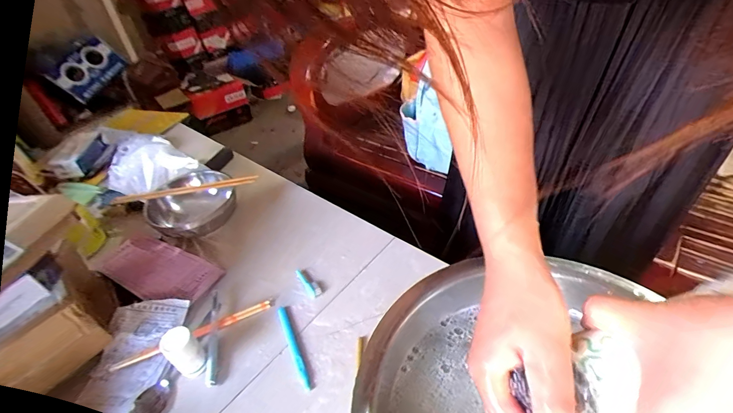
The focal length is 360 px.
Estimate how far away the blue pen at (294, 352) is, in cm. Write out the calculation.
Opposite edges: (280, 307), (309, 390)
Real span across the view ≈ 11.2 cm
Span in pixels = √((309 − 280)² + (390 − 307)²) = 88 px
Depth = focal length × real span ÷ span in pixels = 360 × 11.2 ÷ 88 = 45.8 cm
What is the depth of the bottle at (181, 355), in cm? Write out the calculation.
Opposite edges: (166, 331), (201, 373)
Real span across the view ≈ 6.5 cm
Span in pixels = √((201 − 166)² + (373 − 331)²) = 55 px
Depth = focal length × real span ÷ span in pixels = 360 × 6.5 ÷ 55 = 42.5 cm
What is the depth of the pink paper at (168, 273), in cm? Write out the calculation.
Opposite edges: (110, 252), (205, 292)
Real span across the view ≈ 16.2 cm
Span in pixels = √((205 − 110)² + (292 − 252)²) = 103 px
Depth = focal length × real span ÷ span in pixels = 360 × 16.2 ÷ 103 = 56.6 cm
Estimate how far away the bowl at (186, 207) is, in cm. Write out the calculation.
Opposite edges: (144, 203), (236, 203)
Real span across the view ≈ 16.3 cm
Span in pixels = 236 − 144 = 92 px
Depth = focal length × real span ÷ span in pixels = 360 × 16.3 ÷ 92 = 63.8 cm
